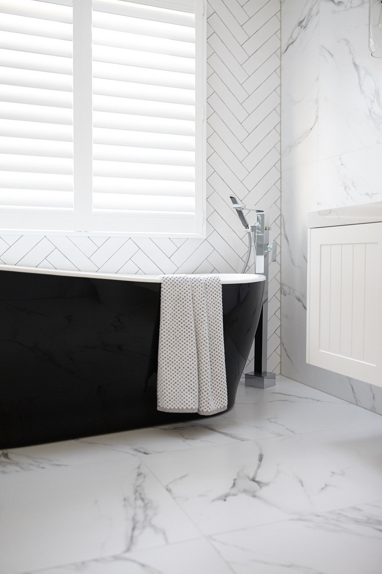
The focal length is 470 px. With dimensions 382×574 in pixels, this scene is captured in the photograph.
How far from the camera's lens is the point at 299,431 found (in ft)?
6.38

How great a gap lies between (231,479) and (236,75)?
2.33 metres

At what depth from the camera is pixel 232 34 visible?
2811 mm

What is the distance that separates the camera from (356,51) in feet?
7.47

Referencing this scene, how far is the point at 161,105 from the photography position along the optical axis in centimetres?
262

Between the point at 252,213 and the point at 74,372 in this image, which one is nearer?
the point at 74,372

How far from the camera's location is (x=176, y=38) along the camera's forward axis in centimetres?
263

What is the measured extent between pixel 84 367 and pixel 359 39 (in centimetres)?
200

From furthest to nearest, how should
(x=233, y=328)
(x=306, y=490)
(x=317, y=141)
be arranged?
(x=317, y=141) → (x=233, y=328) → (x=306, y=490)

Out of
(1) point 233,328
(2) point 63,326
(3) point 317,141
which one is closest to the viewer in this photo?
(2) point 63,326

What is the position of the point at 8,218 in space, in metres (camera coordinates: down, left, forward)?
(-0.35, 0.93, 2.38)

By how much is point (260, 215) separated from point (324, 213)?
0.68m

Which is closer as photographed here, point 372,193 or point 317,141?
point 372,193

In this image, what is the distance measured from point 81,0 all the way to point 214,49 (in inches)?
31.1

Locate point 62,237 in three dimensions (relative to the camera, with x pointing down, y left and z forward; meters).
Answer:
(-0.26, 0.69, 2.49)

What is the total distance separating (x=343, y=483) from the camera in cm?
148

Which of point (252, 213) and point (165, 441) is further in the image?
point (252, 213)

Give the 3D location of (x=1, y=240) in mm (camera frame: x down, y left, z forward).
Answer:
(-235, 968, 2381)

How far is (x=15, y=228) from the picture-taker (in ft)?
7.86

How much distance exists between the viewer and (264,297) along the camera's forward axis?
2.56 meters

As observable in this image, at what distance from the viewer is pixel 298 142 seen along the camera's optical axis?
278cm

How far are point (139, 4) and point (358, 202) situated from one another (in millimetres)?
1608

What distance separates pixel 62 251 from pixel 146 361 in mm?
952
